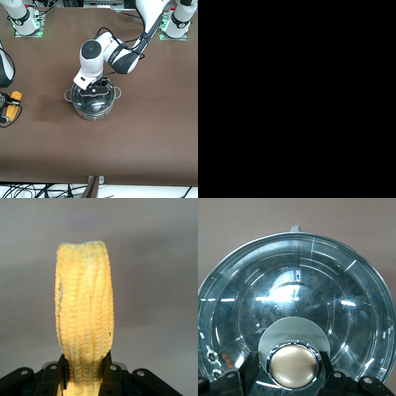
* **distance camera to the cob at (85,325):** 0.12 meters.
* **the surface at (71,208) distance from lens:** 0.23 meters.
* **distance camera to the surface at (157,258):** 0.27 meters.
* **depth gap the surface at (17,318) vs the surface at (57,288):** 0.18 meters.
